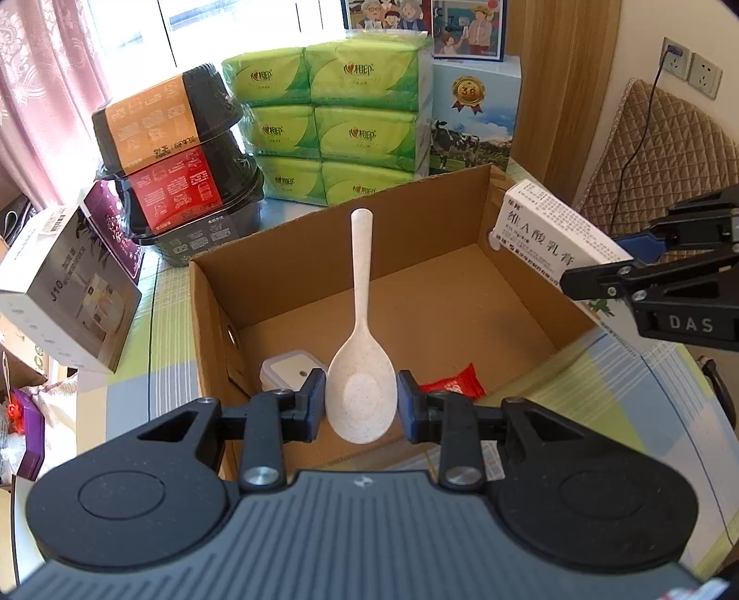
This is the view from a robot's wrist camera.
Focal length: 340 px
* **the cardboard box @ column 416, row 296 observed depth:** 407 mm
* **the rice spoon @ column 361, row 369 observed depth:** 164 mm
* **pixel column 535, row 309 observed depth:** 368 mm
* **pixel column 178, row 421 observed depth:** 80 mm
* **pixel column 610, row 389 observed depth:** 310 mm
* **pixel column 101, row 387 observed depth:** 352 mm
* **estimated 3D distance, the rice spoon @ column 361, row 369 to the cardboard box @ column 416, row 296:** 253 mm
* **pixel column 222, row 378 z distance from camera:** 254 mm
